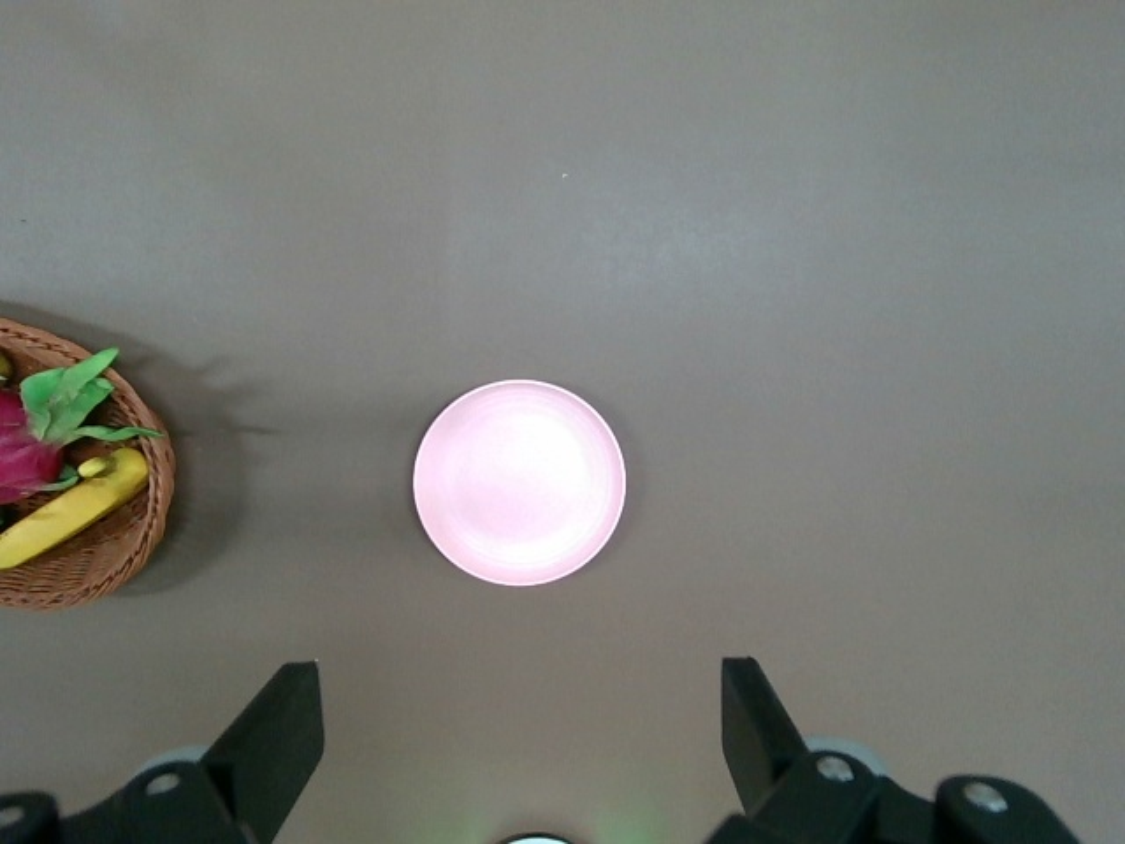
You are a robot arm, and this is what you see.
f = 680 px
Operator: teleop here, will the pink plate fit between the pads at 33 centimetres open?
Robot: Yes
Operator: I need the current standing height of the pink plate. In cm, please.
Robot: 2 centimetres
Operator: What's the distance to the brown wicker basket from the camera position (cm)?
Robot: 61 centimetres
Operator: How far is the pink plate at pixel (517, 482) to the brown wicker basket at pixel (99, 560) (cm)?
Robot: 39 centimetres
